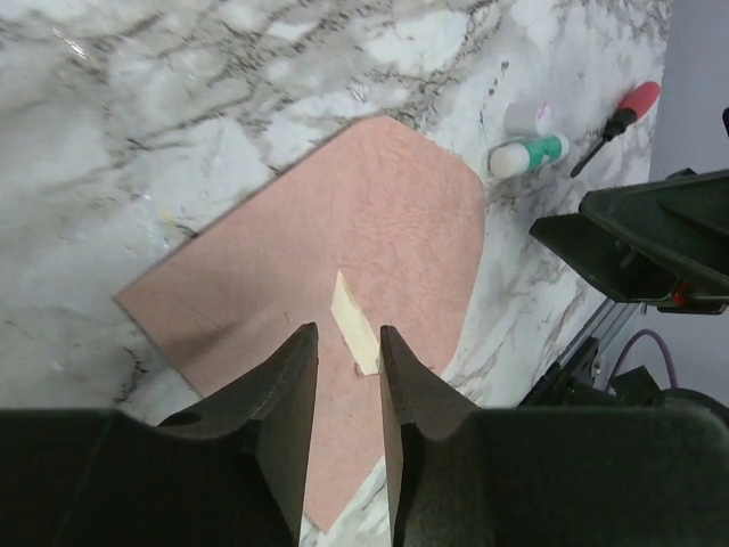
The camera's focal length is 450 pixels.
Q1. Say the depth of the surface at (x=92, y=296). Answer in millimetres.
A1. Around 127 mm.

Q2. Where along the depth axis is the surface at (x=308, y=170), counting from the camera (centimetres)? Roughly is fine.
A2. Around 17 cm.

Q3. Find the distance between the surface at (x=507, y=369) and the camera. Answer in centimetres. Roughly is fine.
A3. Around 36 cm.

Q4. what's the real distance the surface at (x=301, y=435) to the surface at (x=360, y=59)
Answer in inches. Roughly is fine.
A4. Around 6 in.

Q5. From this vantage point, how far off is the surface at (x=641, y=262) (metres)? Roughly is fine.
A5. Around 0.29 m.

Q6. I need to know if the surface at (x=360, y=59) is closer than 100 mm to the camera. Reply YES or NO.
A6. NO.

